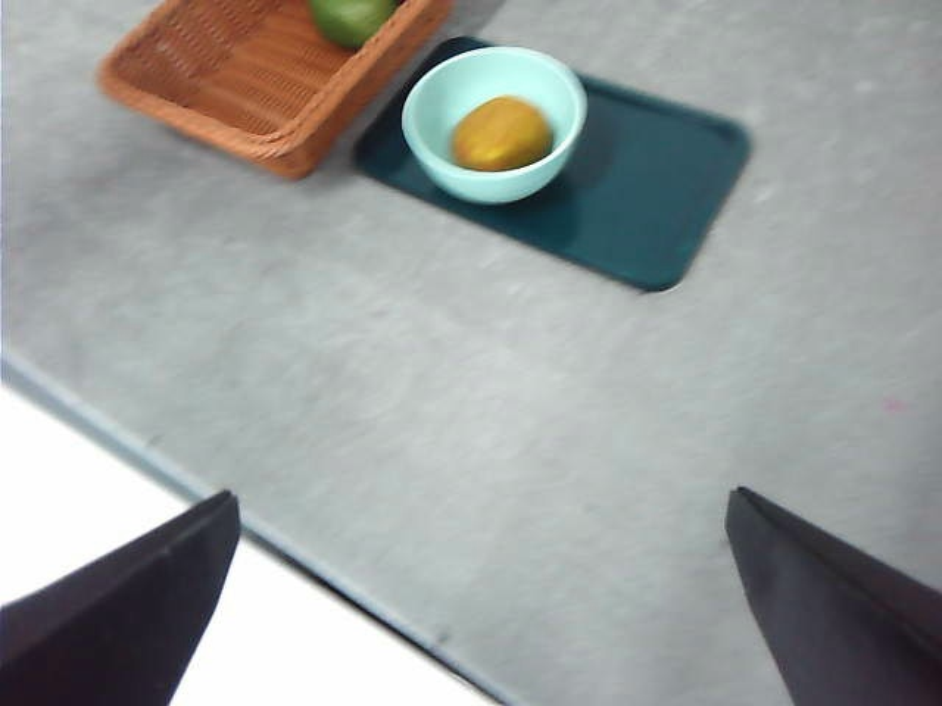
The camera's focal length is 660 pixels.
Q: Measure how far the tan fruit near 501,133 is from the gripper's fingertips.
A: It's 0.375 m.
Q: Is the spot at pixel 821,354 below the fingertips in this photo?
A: No.
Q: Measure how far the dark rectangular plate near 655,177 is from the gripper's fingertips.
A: It's 0.406 m.
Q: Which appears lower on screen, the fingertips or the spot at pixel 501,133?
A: The fingertips are lower in the picture.
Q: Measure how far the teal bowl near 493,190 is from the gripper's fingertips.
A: It's 0.351 m.
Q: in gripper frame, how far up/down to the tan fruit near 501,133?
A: Shift 0.047 m up.
